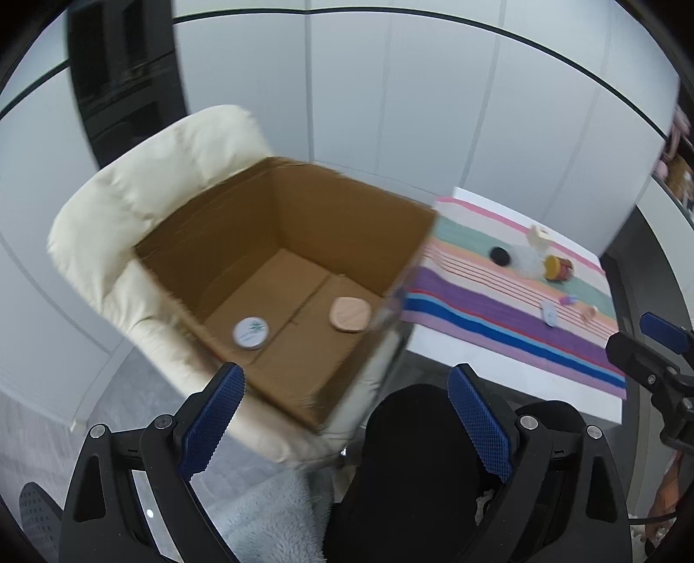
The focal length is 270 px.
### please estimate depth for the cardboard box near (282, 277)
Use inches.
20.2 inches

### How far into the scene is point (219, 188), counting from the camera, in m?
0.346 metres

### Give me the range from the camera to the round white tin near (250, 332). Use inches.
16.4 inches

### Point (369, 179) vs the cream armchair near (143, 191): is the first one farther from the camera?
yes

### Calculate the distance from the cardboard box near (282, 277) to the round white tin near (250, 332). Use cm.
13.9 centimetres

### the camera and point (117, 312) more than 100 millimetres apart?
yes

